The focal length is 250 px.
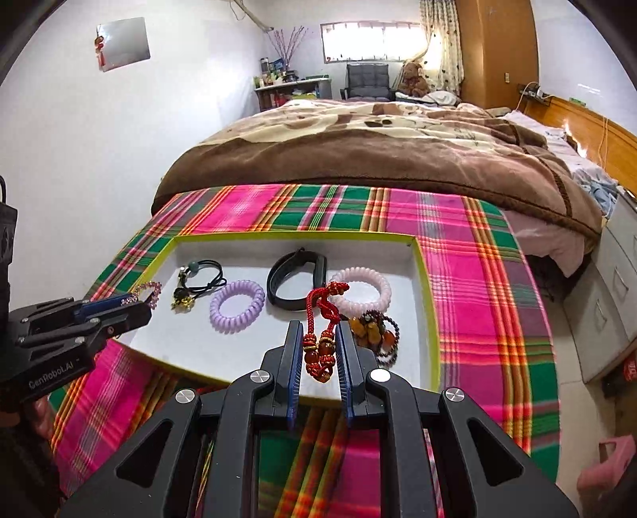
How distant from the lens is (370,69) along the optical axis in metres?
1.911

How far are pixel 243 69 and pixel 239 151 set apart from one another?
6.539 ft

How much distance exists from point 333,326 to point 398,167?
59.3 cm

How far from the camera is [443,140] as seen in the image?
0.699 meters

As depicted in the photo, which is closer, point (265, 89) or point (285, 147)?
point (285, 147)

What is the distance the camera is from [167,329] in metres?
0.206

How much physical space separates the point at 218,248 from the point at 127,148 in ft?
4.781

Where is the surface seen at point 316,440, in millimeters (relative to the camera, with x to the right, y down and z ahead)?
(0, 113, 132)

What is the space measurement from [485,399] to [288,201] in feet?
1.115

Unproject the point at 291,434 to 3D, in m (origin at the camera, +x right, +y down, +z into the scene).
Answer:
(-0.017, 0.111, 0.136)

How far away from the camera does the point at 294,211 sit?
32.8 cm

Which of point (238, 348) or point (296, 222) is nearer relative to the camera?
point (238, 348)

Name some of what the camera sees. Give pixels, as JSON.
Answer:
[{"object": "amber bead bracelet", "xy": [372, 333]}, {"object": "red knotted cord charm", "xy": [321, 323]}]

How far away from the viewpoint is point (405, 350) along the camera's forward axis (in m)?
0.170

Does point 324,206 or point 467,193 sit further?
point 467,193

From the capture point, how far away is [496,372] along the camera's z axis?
0.139 m

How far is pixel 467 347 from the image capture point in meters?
0.161

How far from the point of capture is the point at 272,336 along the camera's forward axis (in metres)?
0.192
